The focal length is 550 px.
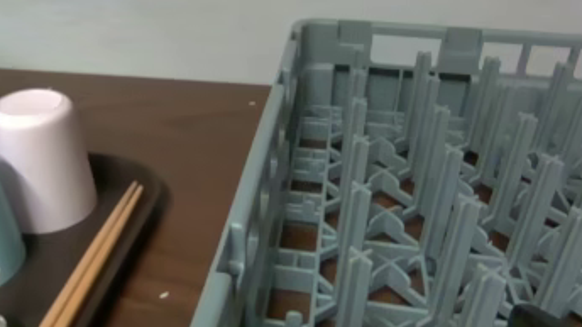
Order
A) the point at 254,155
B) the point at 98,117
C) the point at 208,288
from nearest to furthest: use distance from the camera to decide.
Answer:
1. the point at 208,288
2. the point at 254,155
3. the point at 98,117

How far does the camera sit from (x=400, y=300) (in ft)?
1.101

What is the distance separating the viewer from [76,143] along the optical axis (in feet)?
1.203

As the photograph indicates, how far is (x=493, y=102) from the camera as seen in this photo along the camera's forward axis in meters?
0.484

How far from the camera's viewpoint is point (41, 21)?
59.5 centimetres

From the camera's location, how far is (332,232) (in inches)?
15.01

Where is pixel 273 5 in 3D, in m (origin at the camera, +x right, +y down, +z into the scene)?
(-0.020, -0.166, 0.579)

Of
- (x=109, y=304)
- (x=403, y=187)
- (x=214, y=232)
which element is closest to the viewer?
(x=109, y=304)

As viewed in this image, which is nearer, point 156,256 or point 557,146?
point 156,256

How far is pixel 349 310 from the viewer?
0.826ft

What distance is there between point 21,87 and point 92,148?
17.5 cm

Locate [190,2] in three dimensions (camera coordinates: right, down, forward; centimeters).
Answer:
(-10.9, -17.3, 57.9)

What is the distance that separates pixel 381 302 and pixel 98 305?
0.548 ft

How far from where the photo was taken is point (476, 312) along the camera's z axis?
0.244 m

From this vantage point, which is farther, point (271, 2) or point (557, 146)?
point (271, 2)

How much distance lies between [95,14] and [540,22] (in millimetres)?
465

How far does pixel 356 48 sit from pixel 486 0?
173 millimetres

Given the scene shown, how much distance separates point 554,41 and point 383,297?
0.281 metres

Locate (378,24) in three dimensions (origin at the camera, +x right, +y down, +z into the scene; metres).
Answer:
(0.074, -0.120, 0.486)

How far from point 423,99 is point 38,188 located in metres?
0.311

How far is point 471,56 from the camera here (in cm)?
48.4

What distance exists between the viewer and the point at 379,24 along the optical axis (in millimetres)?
487

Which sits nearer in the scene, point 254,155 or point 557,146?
point 254,155
